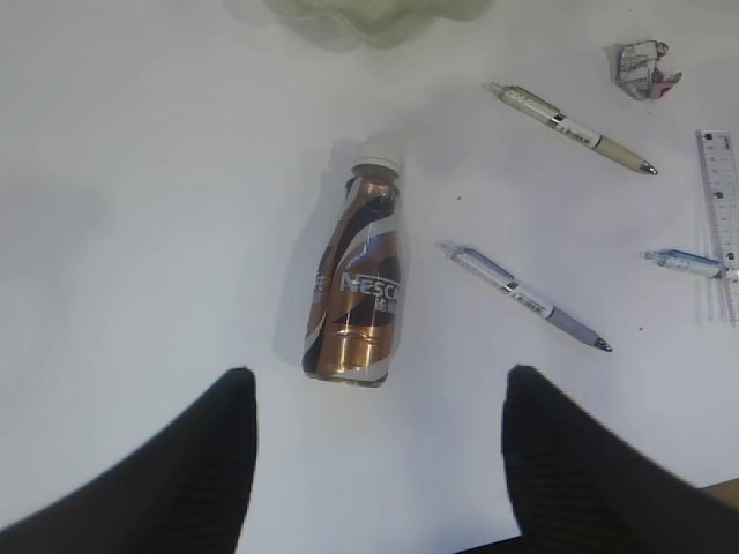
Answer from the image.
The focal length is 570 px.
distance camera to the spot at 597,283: 43.7 cm
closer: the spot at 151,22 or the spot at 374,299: the spot at 374,299
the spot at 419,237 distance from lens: 42.4 cm
